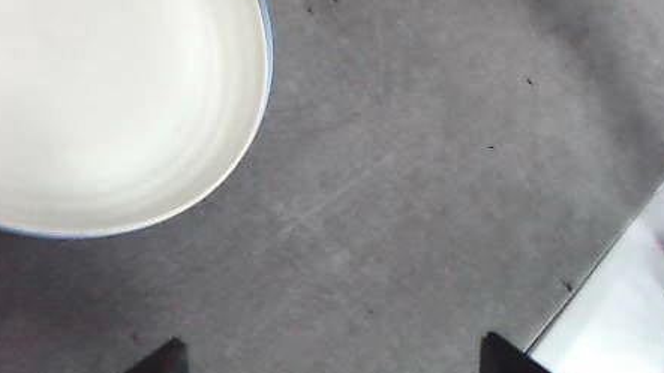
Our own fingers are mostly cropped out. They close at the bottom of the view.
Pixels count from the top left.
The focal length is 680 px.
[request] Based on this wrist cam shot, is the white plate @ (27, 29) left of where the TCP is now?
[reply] yes
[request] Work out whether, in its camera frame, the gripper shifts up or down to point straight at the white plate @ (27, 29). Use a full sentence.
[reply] To aim directly at the white plate @ (27, 29), the end effector must shift, in its own camera frame, up.
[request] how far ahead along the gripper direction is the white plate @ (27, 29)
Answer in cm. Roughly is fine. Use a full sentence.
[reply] Depth-wise, along the approach, the white plate @ (27, 29) lies in front of the fingers by 18 cm.
